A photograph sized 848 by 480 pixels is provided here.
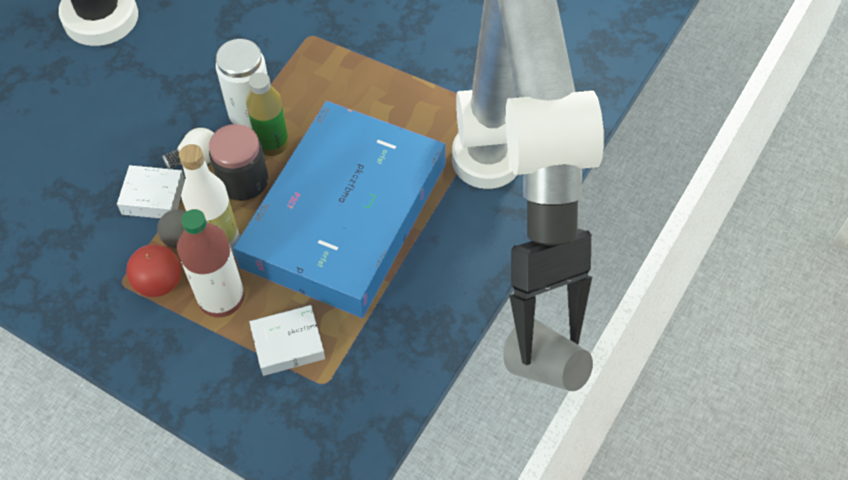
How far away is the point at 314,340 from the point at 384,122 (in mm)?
364

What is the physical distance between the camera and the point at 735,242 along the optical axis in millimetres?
2387

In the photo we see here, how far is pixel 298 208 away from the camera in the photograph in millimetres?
1532

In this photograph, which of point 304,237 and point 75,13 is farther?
point 75,13

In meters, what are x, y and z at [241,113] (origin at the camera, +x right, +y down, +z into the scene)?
(-0.282, -0.195, 1.638)

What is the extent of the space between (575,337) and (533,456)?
5.70 inches

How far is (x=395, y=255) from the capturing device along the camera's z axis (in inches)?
60.98

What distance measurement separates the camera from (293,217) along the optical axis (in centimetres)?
152.4

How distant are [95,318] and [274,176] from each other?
34.0cm

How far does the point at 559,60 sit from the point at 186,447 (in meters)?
1.344

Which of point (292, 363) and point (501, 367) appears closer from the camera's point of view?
point (292, 363)

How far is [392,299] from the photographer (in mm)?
1521

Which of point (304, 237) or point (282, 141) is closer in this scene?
point (304, 237)

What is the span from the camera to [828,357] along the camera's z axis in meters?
2.240

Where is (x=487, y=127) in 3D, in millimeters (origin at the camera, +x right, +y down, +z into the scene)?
(90, -160, 1511)

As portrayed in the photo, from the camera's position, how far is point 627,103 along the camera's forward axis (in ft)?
5.585

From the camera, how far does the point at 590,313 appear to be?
2.296 m

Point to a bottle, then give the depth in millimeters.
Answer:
(209, 265), 1383 millimeters
